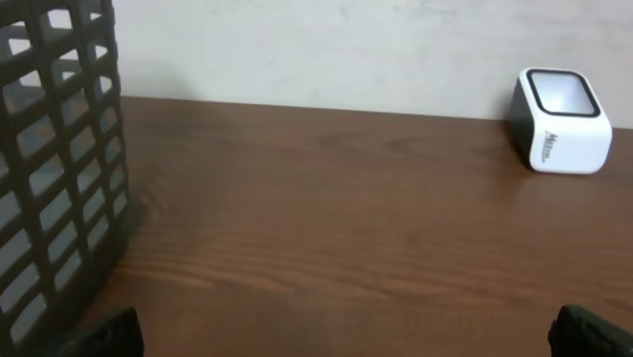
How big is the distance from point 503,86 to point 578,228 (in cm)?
25.6

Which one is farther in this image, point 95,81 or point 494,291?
point 494,291

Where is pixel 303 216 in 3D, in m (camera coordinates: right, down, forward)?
(-0.012, 0.036, 0.405)

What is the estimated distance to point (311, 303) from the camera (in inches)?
12.45

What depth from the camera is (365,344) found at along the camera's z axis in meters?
0.286

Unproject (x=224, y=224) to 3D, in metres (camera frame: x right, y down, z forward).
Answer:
(-0.083, 0.042, 0.395)

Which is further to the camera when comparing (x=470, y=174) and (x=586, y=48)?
(x=586, y=48)

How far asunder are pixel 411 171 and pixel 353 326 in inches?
8.82

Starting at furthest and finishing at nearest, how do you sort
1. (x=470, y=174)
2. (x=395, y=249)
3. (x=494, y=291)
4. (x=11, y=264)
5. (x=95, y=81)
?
(x=470, y=174), (x=395, y=249), (x=494, y=291), (x=95, y=81), (x=11, y=264)

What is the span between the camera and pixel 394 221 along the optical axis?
398 mm

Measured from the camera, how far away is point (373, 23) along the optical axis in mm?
557

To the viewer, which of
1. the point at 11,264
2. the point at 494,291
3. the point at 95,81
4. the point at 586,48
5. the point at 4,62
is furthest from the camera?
the point at 586,48

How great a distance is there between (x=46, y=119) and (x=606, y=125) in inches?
20.09

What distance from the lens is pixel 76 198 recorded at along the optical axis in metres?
0.264

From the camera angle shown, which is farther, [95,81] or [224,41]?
[224,41]

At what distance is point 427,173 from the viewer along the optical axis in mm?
474

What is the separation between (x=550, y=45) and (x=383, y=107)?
236mm

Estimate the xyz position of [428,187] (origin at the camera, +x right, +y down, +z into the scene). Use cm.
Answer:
(12.0, 1.0, 45.0)

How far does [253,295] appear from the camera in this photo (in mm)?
323

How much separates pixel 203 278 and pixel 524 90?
0.412 meters

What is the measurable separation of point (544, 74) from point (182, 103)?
0.488m

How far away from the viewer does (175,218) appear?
401 mm

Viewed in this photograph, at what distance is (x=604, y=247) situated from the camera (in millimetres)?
371
